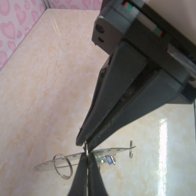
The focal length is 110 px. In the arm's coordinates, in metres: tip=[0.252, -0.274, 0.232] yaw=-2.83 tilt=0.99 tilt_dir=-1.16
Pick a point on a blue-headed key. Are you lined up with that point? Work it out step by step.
Blue-headed key: at (110, 159)
Going straight down, the gripper lands at: (101, 160)
Error right in the image ~ 0.024 m
Error up in the image ~ 0.002 m
Image right, in the arm's axes = (cos(yaw), sin(yaw)) = (cos(-2.83), sin(-2.83)) = (-0.952, -0.307)
Image up, in the arm's axes = (-sin(yaw), cos(yaw)) = (0.307, -0.952)
Move = error right * image right + error up * image up = 0.024 * (-0.952, -0.307) + 0.002 * (0.307, -0.952) = (-0.022, -0.009) m
Target = tip + move = (0.252, -0.274) + (-0.022, -0.009) = (0.230, -0.283) m
Length of the move = sqrt((-0.022)**2 + (-0.009)**2) = 0.024 m
Lined up (within 0.02 m)? 0.024 >= 0.02, so no
